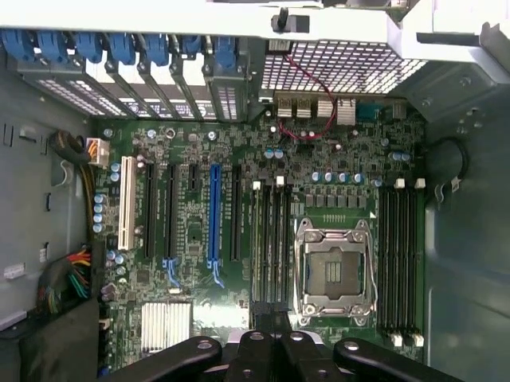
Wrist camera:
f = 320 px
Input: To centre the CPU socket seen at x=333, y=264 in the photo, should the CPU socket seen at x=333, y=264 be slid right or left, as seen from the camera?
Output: Left
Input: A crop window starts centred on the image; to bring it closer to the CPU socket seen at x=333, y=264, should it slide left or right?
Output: Right
